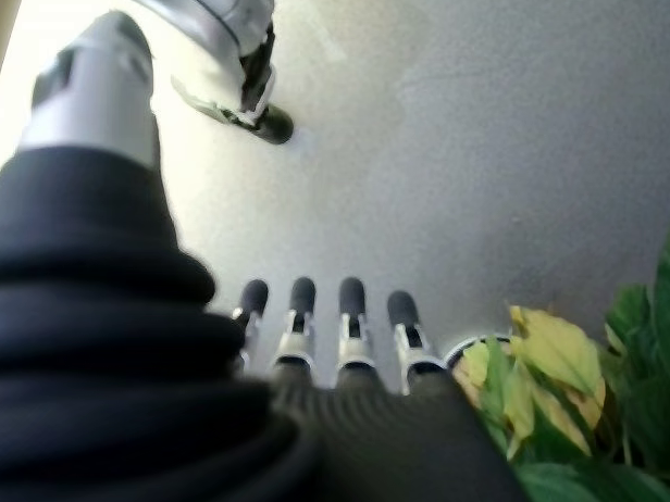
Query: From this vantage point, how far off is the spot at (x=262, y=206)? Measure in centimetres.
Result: The depth of the spot at (x=262, y=206) is 51.8 centimetres.
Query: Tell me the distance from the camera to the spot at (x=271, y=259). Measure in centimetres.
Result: The distance from the camera to the spot at (x=271, y=259) is 54.0 centimetres.
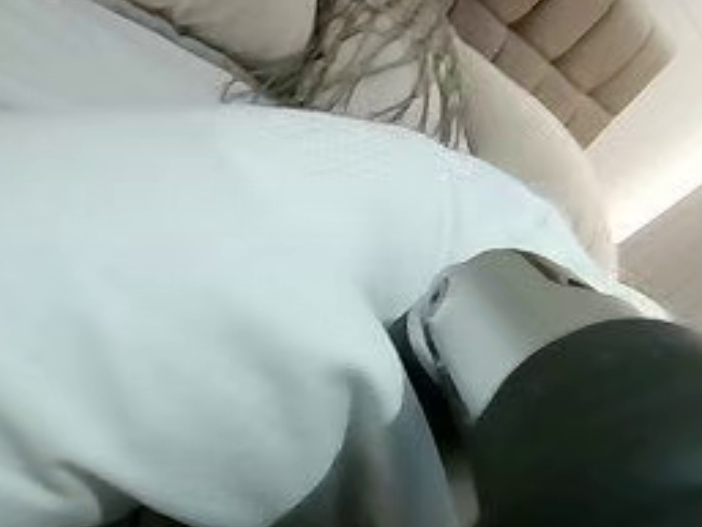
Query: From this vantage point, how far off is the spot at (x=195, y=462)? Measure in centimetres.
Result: The depth of the spot at (x=195, y=462) is 11.0 centimetres.
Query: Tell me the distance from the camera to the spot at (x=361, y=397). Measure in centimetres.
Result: The distance from the camera to the spot at (x=361, y=397) is 11.5 centimetres.
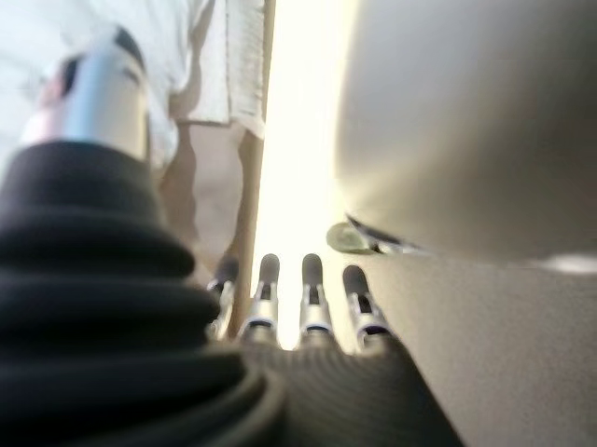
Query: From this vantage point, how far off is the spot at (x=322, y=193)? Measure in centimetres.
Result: The depth of the spot at (x=322, y=193) is 60.3 centimetres.
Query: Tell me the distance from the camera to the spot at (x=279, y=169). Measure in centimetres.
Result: The distance from the camera to the spot at (x=279, y=169) is 61.1 centimetres.
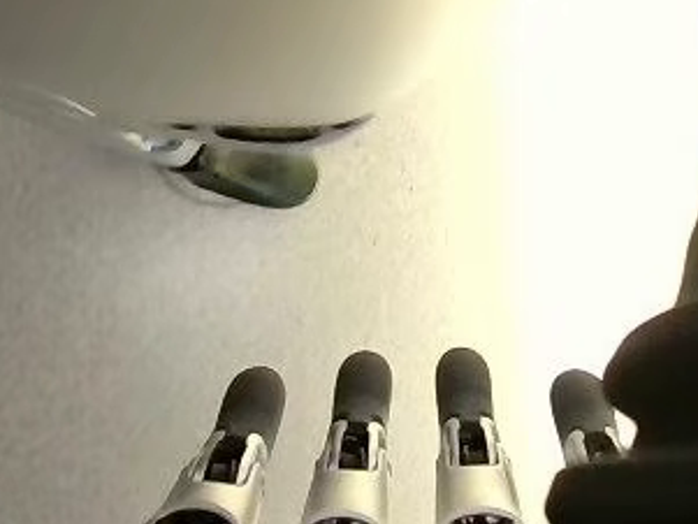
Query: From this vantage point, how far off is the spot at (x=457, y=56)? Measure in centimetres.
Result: The depth of the spot at (x=457, y=56) is 57.2 centimetres.
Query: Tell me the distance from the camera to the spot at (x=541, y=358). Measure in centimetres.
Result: The distance from the camera to the spot at (x=541, y=358) is 60.8 centimetres.
